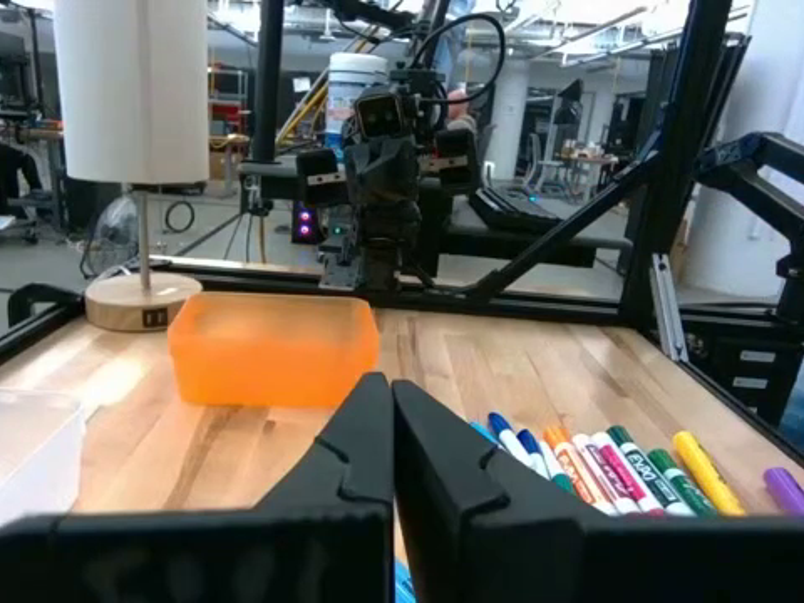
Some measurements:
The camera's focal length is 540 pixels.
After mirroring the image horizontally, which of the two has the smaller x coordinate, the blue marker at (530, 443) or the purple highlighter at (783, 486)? the purple highlighter
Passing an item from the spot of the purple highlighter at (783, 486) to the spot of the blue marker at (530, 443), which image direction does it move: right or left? left
